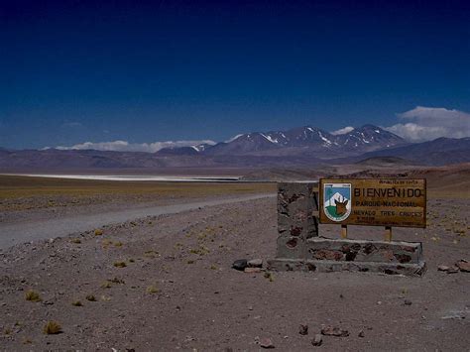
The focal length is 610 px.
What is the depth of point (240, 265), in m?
13.836
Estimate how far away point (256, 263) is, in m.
13.812
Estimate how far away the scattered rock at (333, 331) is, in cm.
866.4
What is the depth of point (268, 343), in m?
8.195
